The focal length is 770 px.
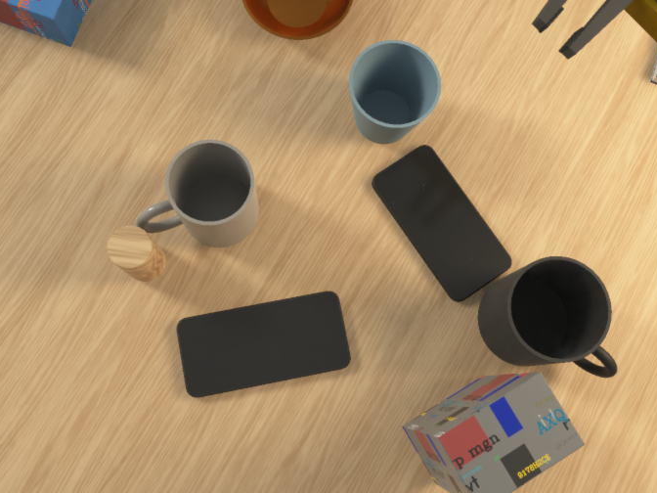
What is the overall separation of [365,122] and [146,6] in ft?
0.868

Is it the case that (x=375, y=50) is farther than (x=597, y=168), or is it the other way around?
(x=597, y=168)

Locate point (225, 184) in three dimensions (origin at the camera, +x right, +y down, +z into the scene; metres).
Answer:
(-0.100, -0.060, 0.752)

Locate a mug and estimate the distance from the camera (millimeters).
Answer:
(548, 316), 745 millimeters

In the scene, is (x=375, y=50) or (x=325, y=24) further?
(x=325, y=24)

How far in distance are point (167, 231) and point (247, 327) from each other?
0.399 feet

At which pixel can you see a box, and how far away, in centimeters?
[494,434], 55.6 centimeters

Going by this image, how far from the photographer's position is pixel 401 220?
0.751 metres

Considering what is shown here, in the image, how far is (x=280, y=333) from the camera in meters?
0.725

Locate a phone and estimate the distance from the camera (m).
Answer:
(262,343), 0.722 m

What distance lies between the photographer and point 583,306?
70.3 cm

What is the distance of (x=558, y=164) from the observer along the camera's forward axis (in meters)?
0.779

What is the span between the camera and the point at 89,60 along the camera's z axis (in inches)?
30.41

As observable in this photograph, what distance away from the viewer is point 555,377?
739 millimetres

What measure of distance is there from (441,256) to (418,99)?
154 millimetres

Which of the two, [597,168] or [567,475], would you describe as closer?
[567,475]

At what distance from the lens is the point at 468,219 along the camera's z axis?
2.476ft

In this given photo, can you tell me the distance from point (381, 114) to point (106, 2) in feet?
0.987

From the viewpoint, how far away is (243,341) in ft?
2.367

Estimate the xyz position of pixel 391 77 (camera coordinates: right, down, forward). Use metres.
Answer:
(0.062, -0.165, 0.756)
